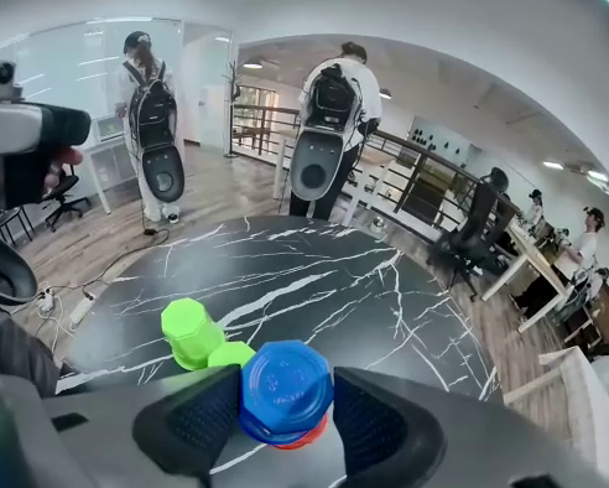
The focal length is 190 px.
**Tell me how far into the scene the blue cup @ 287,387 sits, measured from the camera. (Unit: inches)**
Maybe 3in.

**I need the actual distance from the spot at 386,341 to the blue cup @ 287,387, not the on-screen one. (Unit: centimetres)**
My estimate is 25cm.

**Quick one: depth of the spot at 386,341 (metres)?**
Roughly 0.27m.

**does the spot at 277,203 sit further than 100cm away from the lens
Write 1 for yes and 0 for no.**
1

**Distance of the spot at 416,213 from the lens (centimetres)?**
It's roughly 246cm from the lens.

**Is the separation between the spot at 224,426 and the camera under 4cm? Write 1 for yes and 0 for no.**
0

